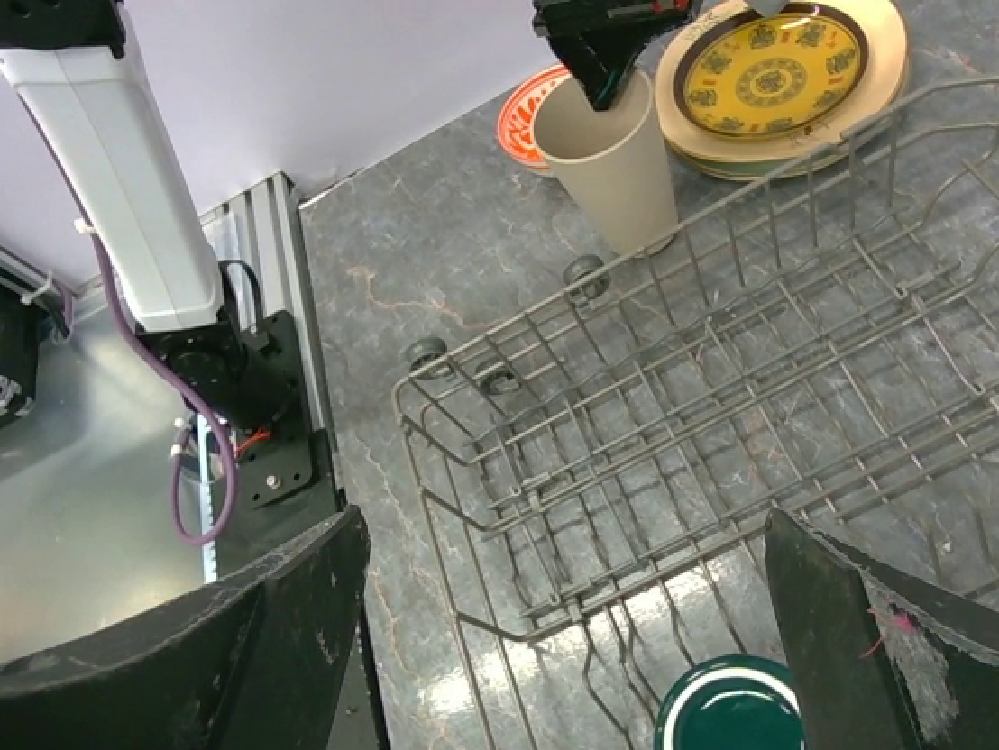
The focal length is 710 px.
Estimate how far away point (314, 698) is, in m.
0.119
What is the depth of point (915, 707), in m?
0.085
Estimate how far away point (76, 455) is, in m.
0.692
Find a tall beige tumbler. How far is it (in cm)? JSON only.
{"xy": [606, 157], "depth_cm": 45.6}
